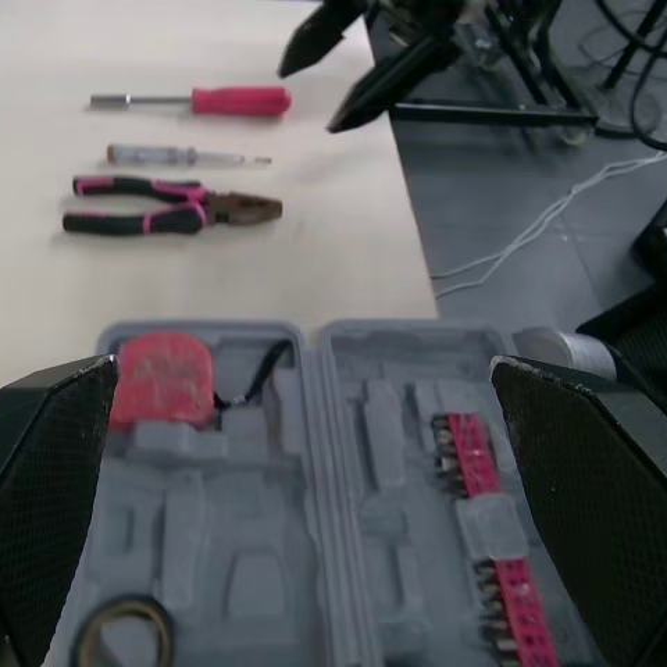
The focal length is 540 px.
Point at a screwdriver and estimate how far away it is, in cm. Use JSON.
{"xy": [270, 100], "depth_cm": 48.0}
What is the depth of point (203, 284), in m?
0.370
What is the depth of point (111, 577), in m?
0.249
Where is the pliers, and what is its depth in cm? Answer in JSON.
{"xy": [198, 207], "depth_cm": 39.0}
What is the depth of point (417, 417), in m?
0.305
